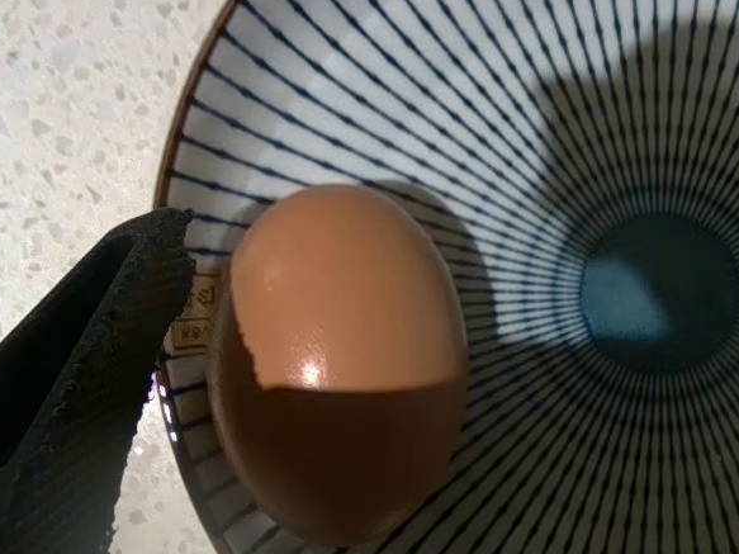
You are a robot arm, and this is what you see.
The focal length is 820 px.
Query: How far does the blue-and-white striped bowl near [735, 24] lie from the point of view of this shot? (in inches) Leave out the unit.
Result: 5.7
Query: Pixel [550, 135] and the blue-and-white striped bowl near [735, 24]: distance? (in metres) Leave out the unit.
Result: 0.038
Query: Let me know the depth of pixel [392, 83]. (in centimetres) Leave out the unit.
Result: 14.9
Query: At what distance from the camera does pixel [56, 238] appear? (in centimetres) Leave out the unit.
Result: 16.3
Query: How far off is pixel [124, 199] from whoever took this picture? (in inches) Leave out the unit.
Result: 6.4
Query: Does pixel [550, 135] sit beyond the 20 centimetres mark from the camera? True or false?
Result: false
